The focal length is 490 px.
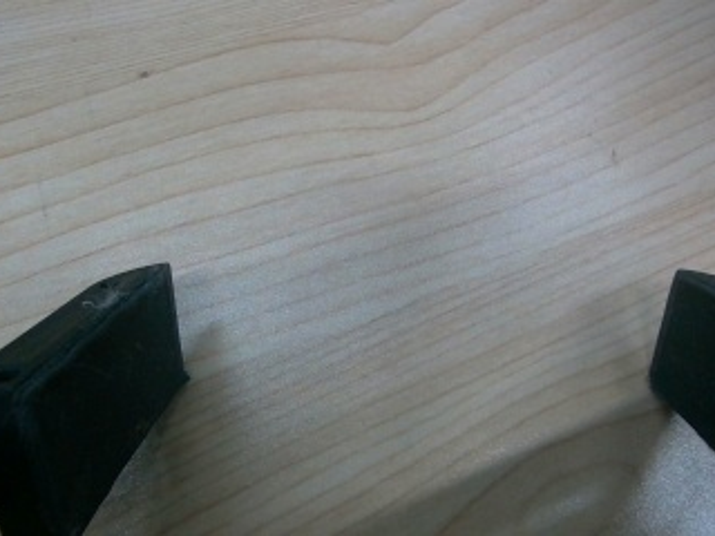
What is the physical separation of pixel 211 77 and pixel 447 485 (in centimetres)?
11.5

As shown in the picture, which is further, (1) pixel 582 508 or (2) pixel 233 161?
(2) pixel 233 161

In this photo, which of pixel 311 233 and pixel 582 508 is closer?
pixel 582 508

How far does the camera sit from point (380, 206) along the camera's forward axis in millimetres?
112

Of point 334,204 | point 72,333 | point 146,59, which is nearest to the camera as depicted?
point 72,333

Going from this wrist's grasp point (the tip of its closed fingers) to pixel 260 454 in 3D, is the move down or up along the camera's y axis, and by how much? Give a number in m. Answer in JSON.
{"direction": "down", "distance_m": 0.027}

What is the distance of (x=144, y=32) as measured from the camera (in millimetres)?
138

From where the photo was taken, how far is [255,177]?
116mm

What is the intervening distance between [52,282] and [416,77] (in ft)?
0.331

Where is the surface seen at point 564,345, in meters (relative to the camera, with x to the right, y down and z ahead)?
(0.042, 0.016, 0.098)

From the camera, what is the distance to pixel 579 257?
0.106 meters

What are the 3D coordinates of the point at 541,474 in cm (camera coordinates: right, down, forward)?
(3.4, 3.8, 8.8)

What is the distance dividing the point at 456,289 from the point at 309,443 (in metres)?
0.043

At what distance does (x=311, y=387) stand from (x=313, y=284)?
22mm

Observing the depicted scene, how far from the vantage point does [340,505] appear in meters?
0.086

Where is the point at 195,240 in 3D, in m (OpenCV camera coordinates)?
(-0.036, -0.006, 0.110)

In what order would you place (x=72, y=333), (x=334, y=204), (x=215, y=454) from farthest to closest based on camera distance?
(x=334, y=204) → (x=215, y=454) → (x=72, y=333)

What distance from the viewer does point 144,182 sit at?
11.7cm

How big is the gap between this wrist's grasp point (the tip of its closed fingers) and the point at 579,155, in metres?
0.055

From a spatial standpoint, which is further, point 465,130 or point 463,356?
point 465,130

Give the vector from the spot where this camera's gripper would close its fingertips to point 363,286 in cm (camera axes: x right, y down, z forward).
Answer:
(-1.2, -0.3, -0.9)

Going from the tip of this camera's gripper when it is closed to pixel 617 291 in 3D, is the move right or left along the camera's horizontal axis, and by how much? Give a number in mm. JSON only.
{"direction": "right", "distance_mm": 43}

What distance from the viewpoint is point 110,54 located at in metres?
0.134

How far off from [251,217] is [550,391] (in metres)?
0.074

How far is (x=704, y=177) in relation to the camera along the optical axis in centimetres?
11.4

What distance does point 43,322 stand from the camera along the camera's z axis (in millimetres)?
69
